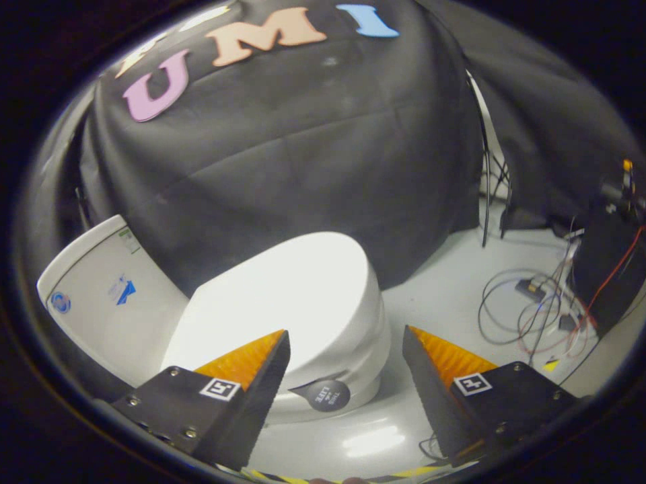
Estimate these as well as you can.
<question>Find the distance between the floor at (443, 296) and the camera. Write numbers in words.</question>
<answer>sixty-eight centimetres</answer>
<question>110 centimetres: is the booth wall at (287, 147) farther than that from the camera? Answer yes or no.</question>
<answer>no</answer>
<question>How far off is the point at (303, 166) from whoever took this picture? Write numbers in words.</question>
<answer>sixty-four centimetres</answer>
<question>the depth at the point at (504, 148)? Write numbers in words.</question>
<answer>fifty-five centimetres</answer>
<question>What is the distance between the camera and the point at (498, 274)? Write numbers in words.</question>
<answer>sixty-one centimetres</answer>
